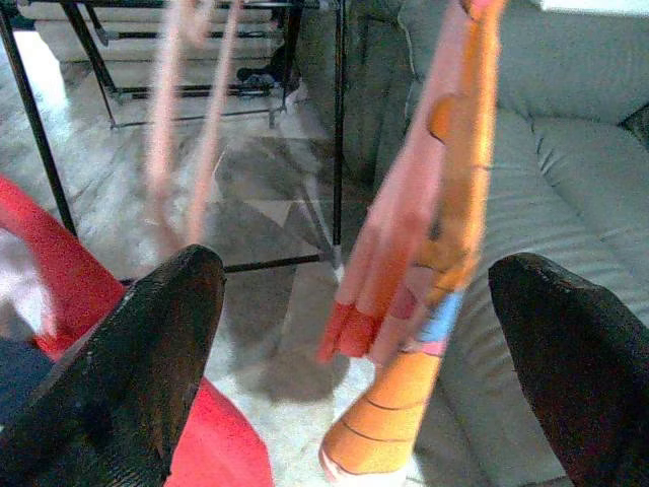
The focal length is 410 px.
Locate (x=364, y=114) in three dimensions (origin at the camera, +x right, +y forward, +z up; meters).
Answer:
(0.090, 0.913, 0.275)

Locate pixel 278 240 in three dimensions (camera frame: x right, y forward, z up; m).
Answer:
(-0.114, 1.025, -0.007)

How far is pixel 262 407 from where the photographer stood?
0.759 metres

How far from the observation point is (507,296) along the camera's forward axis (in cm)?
9.5

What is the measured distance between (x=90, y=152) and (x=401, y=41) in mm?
912

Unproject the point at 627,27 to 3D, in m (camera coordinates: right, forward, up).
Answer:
(0.577, 0.784, 0.400)

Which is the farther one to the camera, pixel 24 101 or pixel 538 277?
pixel 24 101

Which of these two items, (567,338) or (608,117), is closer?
(567,338)

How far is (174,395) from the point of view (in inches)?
2.89

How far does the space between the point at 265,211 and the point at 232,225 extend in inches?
3.75

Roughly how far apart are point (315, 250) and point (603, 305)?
3.094ft

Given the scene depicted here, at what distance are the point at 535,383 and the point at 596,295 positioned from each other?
0.023 meters

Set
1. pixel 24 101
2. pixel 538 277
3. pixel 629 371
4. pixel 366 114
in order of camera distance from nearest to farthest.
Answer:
pixel 629 371, pixel 538 277, pixel 24 101, pixel 366 114

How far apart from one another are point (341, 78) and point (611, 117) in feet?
1.836

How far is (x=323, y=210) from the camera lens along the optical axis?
1099 millimetres

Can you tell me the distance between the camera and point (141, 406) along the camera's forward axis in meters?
0.062

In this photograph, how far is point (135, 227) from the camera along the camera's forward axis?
3.286 ft

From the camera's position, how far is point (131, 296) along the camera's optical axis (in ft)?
0.240

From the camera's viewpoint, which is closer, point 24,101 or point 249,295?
point 24,101

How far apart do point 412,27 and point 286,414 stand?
2.344ft

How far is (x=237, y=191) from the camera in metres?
1.132

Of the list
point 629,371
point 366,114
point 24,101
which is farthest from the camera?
point 366,114

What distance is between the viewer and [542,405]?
8.3 centimetres
